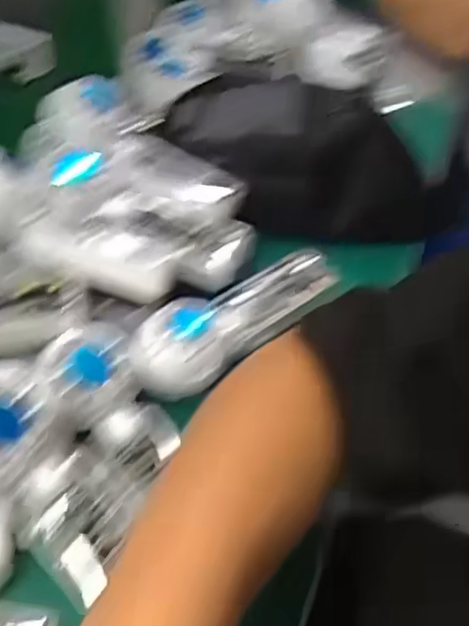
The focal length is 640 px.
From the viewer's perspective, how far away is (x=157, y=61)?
679 mm

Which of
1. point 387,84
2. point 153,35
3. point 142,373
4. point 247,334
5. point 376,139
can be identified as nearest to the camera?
point 142,373

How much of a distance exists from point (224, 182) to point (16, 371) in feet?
0.858

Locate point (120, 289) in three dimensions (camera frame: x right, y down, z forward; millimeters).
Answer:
(-84, -17, 471)

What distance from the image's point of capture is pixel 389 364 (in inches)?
12.06

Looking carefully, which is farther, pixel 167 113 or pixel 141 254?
pixel 167 113

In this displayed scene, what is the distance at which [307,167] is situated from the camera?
563mm

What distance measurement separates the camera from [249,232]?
506 mm

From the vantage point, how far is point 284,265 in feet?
1.701

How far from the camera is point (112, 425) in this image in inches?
16.42

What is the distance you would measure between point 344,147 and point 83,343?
0.980ft

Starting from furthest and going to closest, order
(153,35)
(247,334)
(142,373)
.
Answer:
(153,35), (247,334), (142,373)

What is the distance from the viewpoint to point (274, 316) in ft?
1.567

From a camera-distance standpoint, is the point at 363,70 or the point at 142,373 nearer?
the point at 142,373

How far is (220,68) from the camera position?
678mm

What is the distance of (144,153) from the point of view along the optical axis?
1.713ft

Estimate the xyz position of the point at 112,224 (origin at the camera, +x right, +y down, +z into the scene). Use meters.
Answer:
(-0.092, -0.067, 0.487)

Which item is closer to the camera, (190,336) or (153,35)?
(190,336)

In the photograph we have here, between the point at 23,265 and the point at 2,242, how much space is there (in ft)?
0.074

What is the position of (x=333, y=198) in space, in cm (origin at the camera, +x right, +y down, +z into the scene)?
(9.1, -10.6, 59.5)

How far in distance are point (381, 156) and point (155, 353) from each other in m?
0.313

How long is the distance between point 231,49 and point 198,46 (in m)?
0.036

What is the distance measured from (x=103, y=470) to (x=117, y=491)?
1.7 cm
